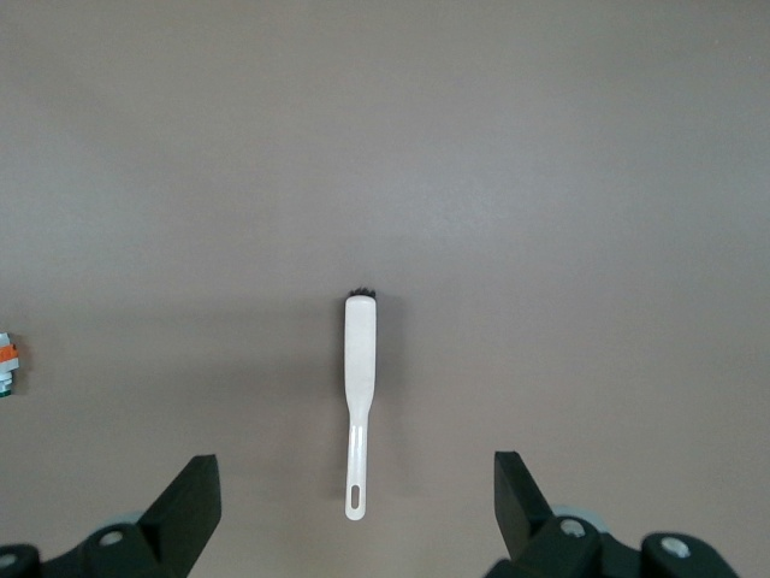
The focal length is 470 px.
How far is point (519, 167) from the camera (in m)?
0.613
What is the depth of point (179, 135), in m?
0.608
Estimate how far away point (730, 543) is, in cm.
66.6
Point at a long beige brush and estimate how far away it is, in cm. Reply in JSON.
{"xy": [357, 351], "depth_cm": 59.0}
